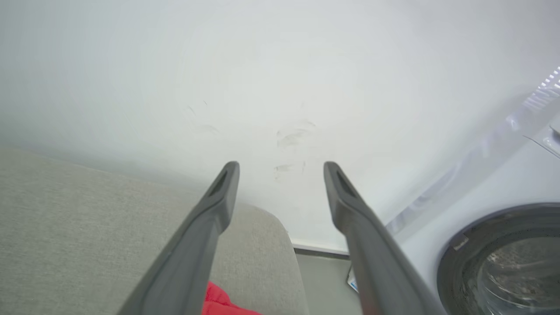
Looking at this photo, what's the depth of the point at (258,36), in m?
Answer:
0.374
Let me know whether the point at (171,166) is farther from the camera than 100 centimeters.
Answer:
no
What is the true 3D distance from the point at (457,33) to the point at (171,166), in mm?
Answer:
669
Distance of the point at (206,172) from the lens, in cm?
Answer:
51.9
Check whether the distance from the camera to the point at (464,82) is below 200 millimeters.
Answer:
no
